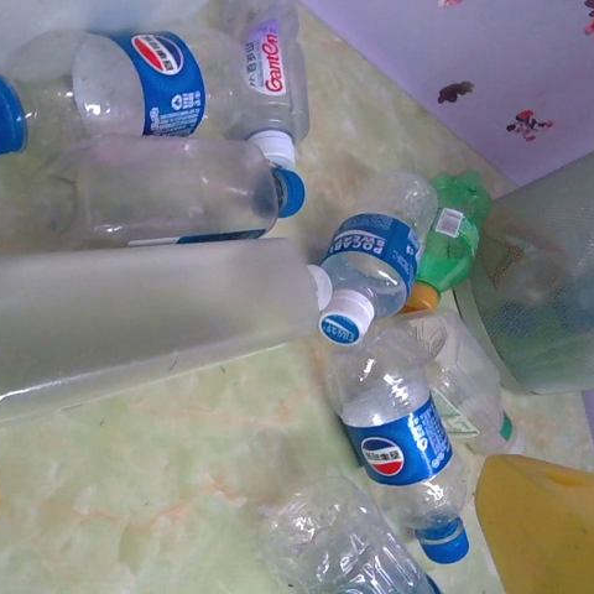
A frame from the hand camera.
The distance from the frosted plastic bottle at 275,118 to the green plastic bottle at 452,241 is 194 mm.
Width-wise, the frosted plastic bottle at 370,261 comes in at 57 mm.
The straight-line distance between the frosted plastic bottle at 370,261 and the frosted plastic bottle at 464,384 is 110 mm.
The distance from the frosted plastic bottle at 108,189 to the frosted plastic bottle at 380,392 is 189 mm.
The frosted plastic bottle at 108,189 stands 55 mm high.
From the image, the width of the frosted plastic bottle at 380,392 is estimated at 53 mm.
